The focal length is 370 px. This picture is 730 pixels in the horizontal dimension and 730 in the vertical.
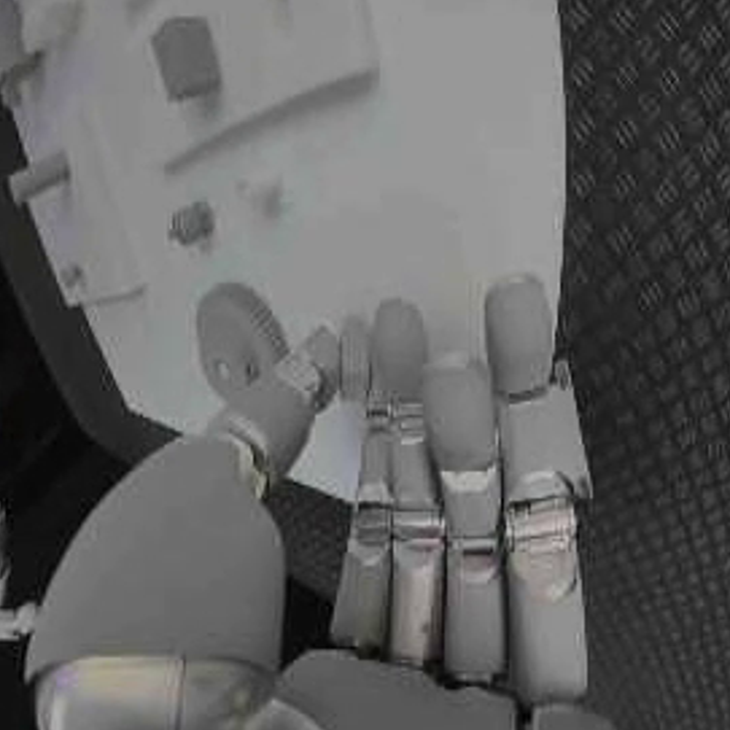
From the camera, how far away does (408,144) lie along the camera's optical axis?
0.344ft

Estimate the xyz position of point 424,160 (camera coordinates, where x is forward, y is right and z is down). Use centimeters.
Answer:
(10.5, 1.8, -4.9)

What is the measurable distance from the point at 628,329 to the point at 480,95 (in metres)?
0.069

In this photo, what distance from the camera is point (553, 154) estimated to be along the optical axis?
0.088m

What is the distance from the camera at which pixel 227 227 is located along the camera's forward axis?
0.498 feet

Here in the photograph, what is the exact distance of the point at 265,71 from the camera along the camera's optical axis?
10.4 centimetres

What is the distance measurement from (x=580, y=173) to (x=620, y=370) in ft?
0.165

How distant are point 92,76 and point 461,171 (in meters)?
0.196

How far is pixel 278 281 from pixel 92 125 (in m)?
0.142

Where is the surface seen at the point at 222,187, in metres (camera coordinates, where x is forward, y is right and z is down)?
(0.143, -0.058, -0.062)

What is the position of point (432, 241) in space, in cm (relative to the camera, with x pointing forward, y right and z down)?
(11.5, 2.1, -3.2)

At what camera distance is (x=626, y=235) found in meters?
0.090

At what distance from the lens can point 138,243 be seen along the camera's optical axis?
186 millimetres

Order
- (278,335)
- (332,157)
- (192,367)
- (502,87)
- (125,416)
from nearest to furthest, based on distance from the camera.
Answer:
(502,87) < (332,157) < (278,335) < (192,367) < (125,416)

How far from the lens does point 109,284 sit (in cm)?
21.9

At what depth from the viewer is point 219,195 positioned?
14.6cm

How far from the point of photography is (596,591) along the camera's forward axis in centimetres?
13.7

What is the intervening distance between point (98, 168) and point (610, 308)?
24.8 centimetres

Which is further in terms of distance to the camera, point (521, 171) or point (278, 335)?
point (278, 335)

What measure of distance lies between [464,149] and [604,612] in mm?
168

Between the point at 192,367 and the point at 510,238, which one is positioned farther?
the point at 192,367

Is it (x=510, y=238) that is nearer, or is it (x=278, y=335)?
(x=510, y=238)

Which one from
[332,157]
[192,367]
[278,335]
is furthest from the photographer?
[192,367]
